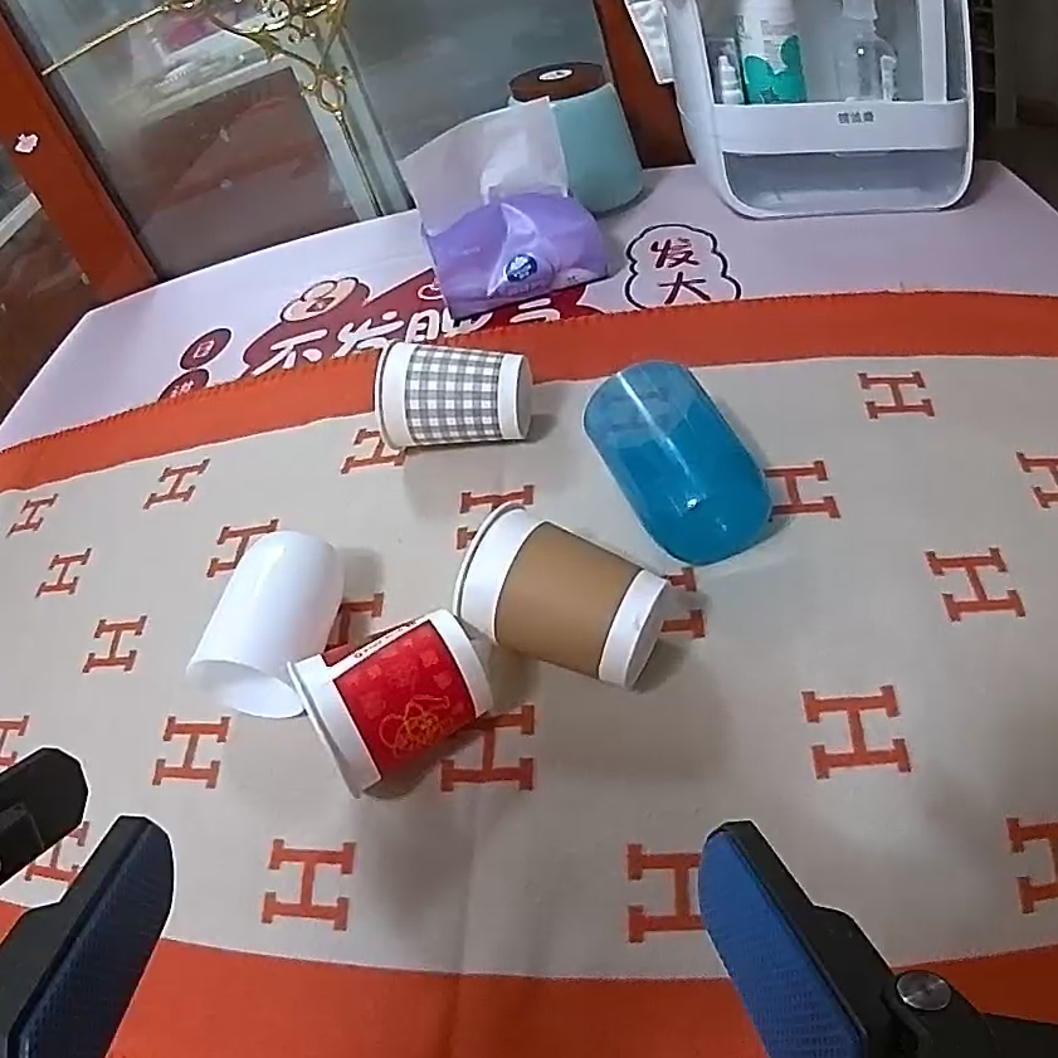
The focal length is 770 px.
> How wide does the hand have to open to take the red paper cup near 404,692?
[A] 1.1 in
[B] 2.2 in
B
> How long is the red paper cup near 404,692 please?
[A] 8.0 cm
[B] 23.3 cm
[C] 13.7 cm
A
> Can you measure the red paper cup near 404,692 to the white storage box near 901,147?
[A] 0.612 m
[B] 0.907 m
A
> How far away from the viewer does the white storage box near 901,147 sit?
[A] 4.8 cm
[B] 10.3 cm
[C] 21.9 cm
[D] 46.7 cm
D
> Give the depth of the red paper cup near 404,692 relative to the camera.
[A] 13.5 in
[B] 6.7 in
A
